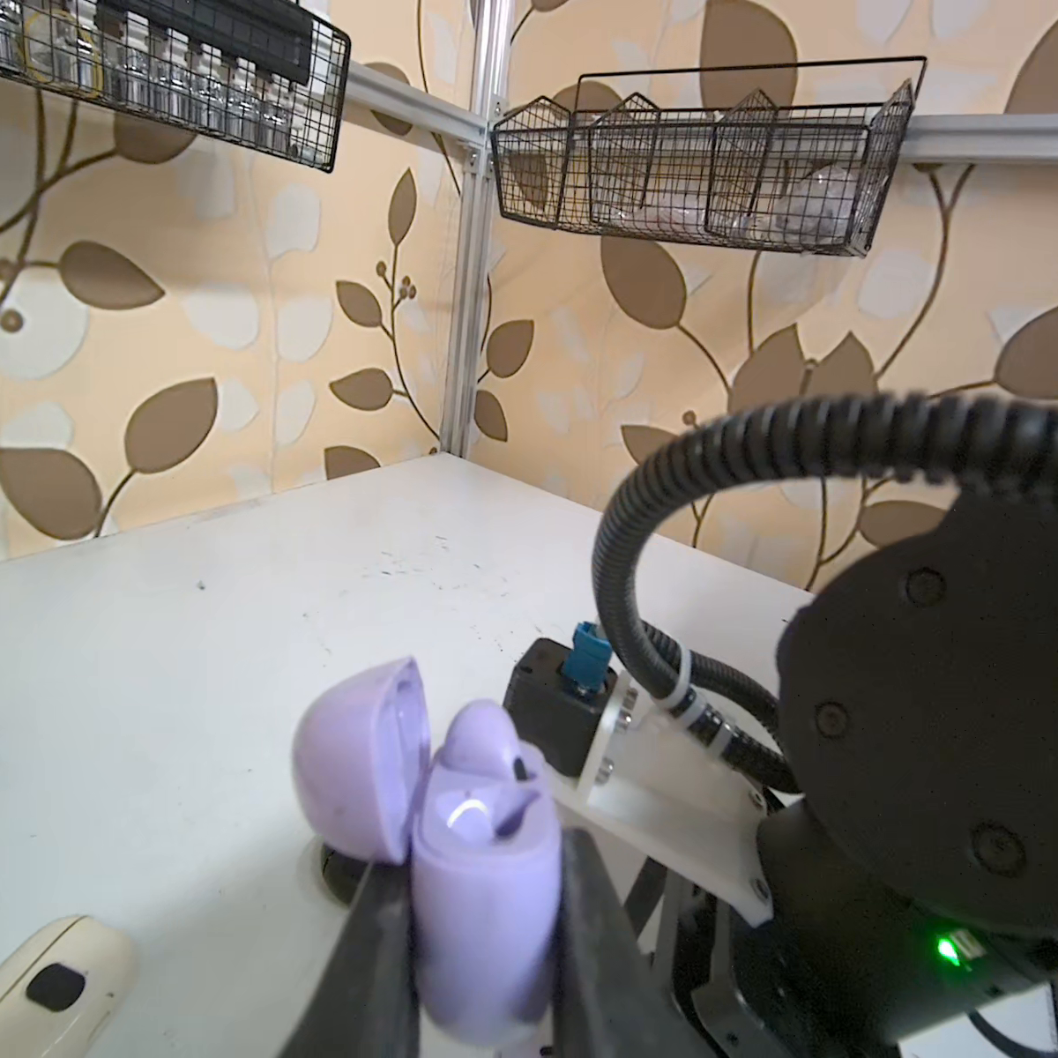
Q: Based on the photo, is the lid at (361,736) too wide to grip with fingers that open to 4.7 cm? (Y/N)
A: N
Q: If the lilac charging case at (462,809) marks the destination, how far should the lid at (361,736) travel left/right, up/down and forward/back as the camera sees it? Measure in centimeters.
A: right by 1.4; down by 1.0; forward by 0.1
